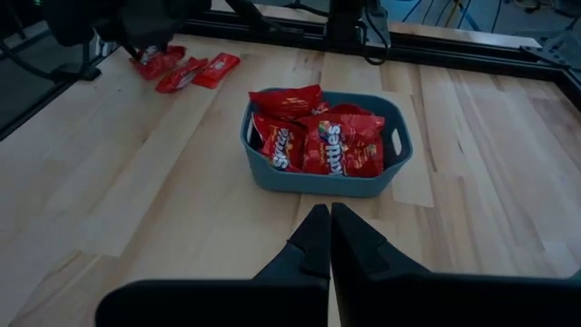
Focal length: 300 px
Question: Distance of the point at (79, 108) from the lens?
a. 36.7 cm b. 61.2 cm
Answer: a. 36.7 cm

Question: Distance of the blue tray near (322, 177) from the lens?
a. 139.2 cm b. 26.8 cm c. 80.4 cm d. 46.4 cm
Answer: b. 26.8 cm

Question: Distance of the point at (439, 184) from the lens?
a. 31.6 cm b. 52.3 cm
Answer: a. 31.6 cm

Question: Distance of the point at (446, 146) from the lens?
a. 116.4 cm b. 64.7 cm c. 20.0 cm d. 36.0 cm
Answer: d. 36.0 cm

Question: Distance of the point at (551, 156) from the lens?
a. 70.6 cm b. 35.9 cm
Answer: b. 35.9 cm

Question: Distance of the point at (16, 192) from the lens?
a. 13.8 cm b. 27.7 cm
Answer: b. 27.7 cm

